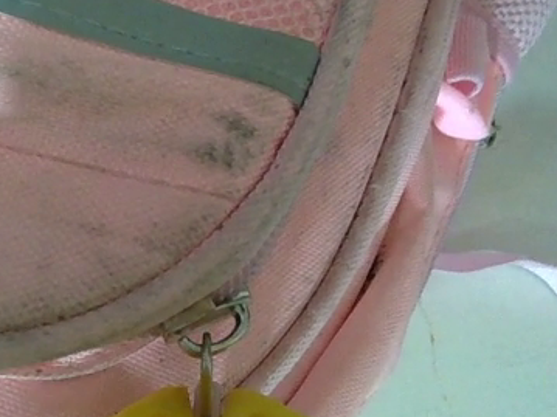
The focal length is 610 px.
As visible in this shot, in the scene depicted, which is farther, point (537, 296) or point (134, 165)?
point (537, 296)

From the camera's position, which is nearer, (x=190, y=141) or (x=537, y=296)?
(x=190, y=141)

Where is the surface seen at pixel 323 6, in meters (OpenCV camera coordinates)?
(0.008, -0.036, 0.111)

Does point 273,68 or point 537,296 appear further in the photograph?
point 537,296

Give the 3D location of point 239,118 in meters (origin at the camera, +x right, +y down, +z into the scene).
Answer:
(-0.007, -0.016, 0.107)

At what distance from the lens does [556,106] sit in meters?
0.298

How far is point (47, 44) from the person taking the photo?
101mm

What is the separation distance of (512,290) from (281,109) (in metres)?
0.196

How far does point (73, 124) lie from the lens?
10.3 centimetres

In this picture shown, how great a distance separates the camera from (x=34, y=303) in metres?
0.096

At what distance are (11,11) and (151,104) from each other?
2.9 cm

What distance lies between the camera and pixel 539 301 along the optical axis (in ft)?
0.900

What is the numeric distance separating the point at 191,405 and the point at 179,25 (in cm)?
6.3

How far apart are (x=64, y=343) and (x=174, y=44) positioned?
54 millimetres

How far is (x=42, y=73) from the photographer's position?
0.333 ft

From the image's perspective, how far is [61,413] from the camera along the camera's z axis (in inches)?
4.21

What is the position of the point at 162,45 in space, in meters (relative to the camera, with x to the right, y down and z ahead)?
(-0.020, -0.028, 0.105)

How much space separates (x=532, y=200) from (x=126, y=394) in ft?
0.740

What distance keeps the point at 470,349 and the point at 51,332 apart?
201 mm

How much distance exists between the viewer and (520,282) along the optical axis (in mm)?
273

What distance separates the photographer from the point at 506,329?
266 mm
